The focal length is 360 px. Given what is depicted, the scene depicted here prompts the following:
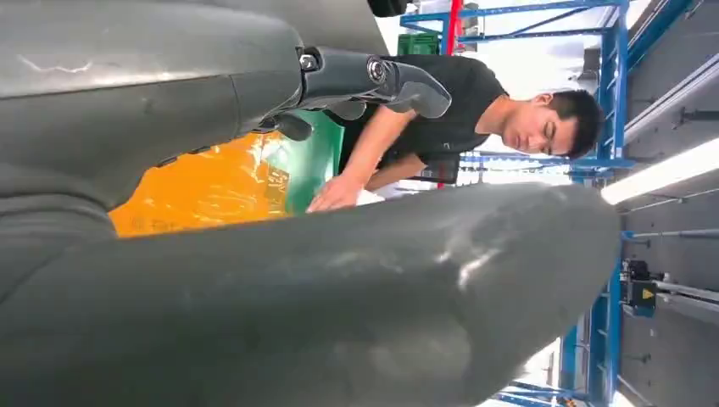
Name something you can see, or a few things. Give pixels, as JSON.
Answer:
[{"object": "sheet", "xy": [203, 187]}]

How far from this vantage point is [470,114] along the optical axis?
3.331 ft

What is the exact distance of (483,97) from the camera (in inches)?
39.25
